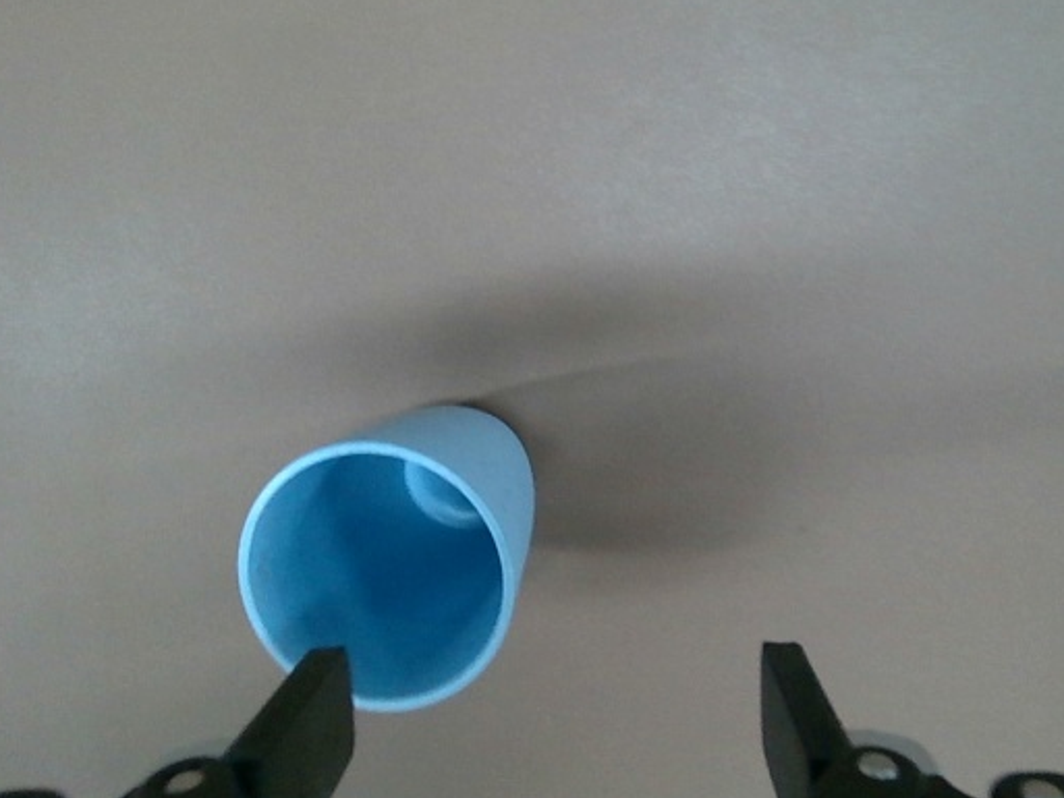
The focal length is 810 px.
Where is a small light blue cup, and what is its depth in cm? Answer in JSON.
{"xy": [384, 548], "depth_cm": 30.5}
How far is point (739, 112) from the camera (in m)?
0.29
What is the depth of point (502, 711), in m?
0.35
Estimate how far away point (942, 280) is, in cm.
29.9
